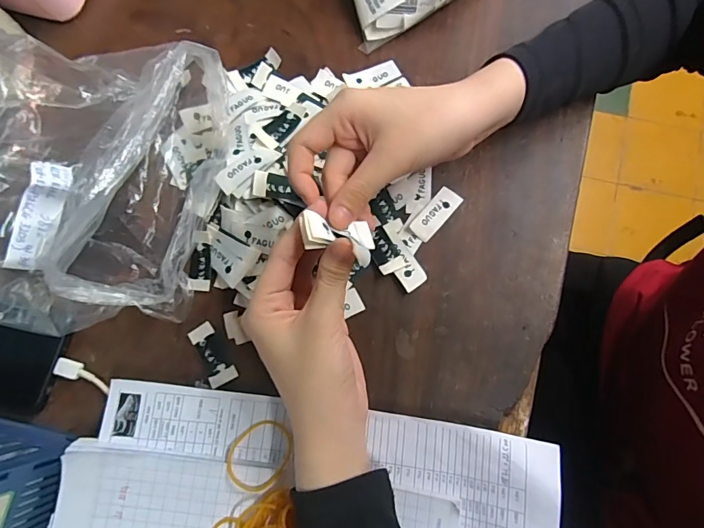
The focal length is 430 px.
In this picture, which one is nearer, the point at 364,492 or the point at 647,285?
the point at 364,492

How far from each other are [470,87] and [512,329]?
17.5cm

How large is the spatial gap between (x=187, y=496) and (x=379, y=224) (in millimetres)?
225

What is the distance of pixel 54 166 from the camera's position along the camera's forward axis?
319 millimetres

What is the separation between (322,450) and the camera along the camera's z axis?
9.46 inches

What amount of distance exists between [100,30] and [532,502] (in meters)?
0.50

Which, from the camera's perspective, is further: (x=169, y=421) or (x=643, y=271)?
(x=643, y=271)

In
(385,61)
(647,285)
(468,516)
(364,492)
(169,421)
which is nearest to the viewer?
(364,492)

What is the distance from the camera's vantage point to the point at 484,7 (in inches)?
14.39

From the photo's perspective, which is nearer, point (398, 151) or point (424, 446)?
point (398, 151)

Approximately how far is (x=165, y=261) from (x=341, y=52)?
0.746 ft

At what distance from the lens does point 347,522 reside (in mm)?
227

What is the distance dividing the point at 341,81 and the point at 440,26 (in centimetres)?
10.2

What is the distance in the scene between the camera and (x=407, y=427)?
28.5cm

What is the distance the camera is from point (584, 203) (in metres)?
1.06

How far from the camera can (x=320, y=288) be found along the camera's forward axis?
0.25m

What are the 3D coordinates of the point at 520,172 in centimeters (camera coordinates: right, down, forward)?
(13.5, -7.4, 33.6)

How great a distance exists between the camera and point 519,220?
0.33 metres

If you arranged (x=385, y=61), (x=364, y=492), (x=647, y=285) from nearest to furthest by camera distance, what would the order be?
(x=364, y=492), (x=385, y=61), (x=647, y=285)

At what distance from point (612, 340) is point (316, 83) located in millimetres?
384

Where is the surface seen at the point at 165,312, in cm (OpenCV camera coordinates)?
(-13.6, 3.6, 32.4)

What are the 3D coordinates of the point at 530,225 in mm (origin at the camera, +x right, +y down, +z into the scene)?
(141, -30, 330)

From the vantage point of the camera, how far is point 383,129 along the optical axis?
0.832 feet
